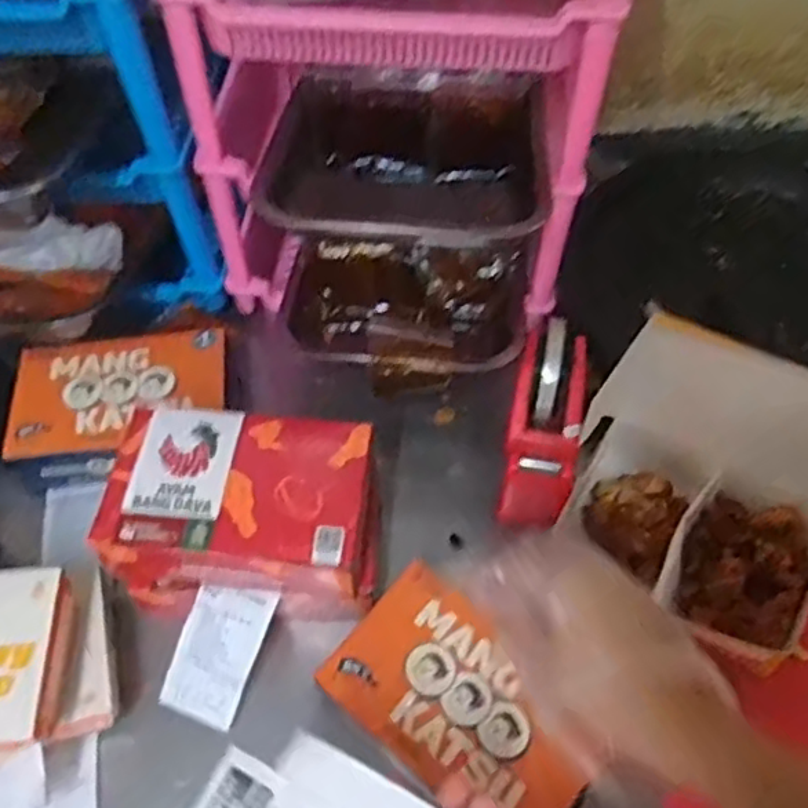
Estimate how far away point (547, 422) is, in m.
0.60
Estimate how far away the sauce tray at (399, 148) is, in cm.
64.7
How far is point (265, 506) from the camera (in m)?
0.52
